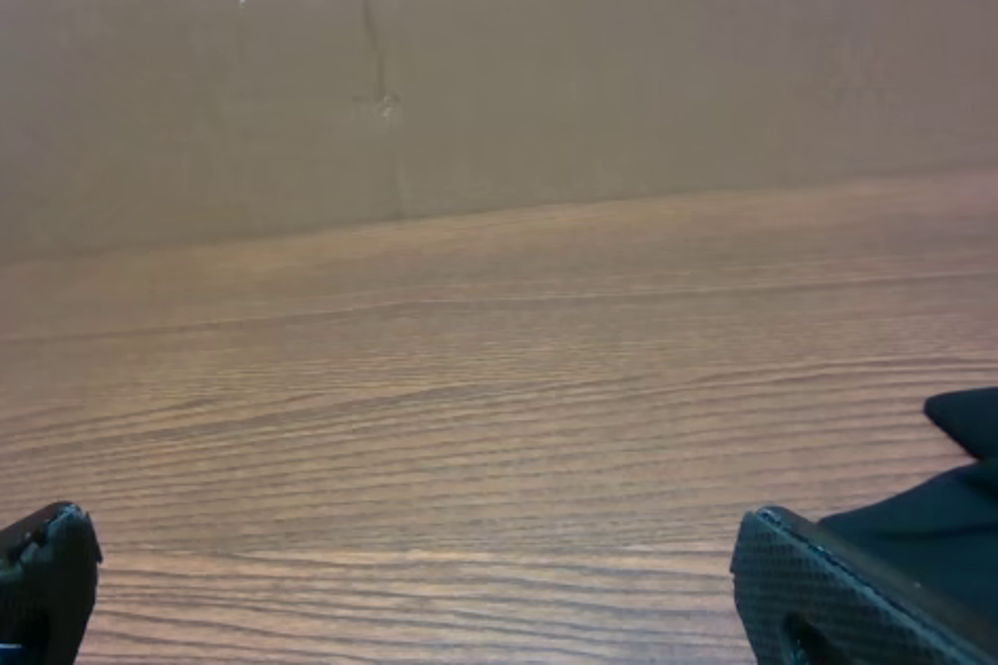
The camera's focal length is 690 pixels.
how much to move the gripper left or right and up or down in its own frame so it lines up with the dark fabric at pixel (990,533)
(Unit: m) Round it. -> 0.23 to the right, then 0.13 down
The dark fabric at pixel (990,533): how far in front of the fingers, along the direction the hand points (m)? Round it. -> 0.14
